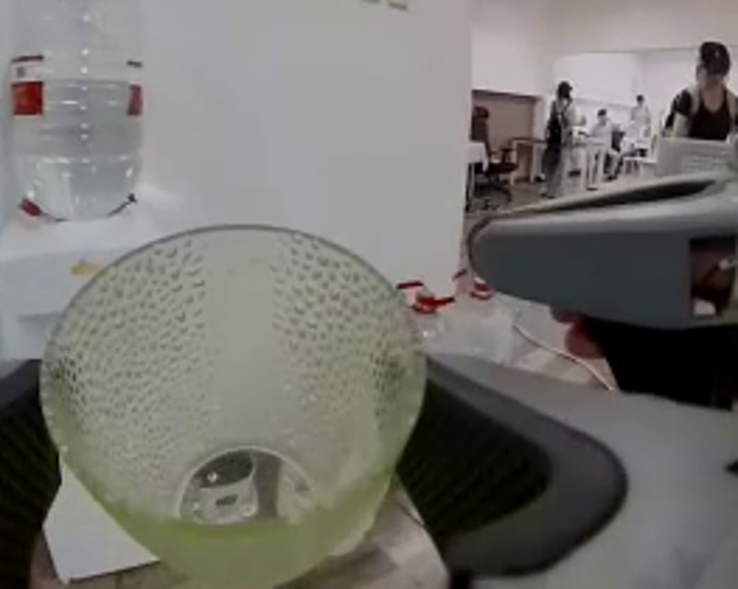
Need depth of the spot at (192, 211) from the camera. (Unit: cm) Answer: 96.8 cm
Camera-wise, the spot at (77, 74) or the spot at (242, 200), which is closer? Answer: the spot at (77, 74)
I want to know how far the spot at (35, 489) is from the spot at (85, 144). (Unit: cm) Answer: 67.1 cm
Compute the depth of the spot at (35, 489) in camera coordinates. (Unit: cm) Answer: 8.0 cm
